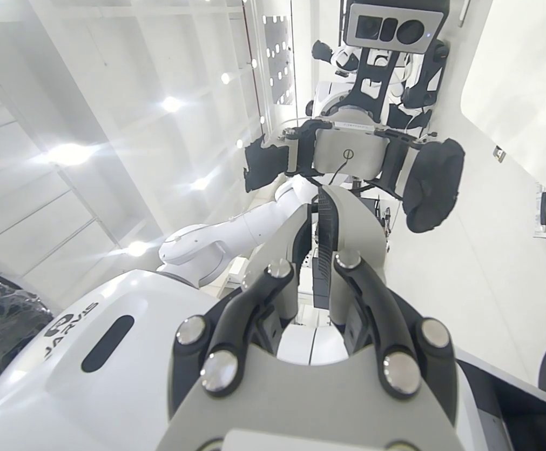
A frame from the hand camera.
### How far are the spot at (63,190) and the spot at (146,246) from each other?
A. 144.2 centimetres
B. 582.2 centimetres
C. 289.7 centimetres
A

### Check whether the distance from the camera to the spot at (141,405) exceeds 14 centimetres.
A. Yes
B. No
A

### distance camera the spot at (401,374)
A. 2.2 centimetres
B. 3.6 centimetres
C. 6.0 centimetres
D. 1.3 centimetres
C

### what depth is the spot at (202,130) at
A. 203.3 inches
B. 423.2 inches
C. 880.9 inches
A

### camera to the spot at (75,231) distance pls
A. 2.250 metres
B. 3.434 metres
B

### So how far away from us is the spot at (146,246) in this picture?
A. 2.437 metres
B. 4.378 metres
B

